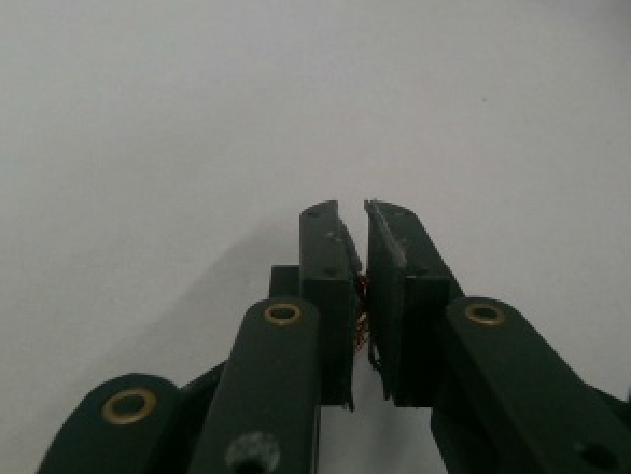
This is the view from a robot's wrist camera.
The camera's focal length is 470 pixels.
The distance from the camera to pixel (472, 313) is 2.8 in.
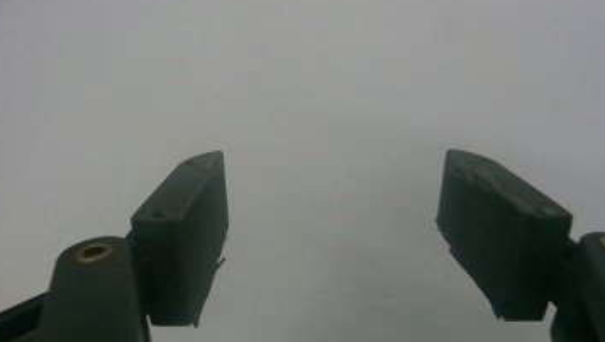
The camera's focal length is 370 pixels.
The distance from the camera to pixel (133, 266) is 2.6 in.
